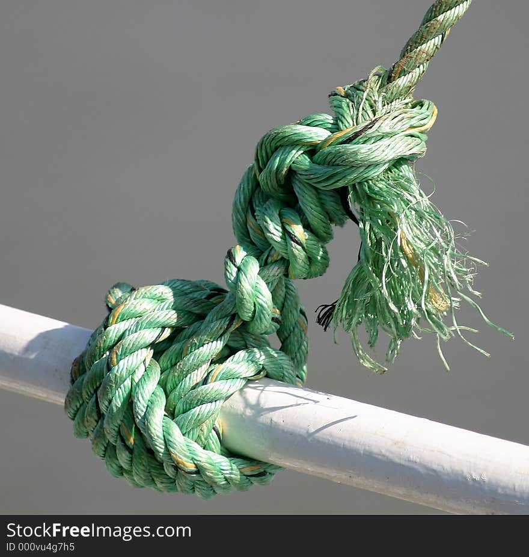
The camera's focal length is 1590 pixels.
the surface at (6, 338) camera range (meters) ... 1.00
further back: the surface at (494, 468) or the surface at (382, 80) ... surface at (382, 80)
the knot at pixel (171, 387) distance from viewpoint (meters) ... 0.99
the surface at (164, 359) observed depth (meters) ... 1.00
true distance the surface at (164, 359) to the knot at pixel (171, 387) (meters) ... 0.02
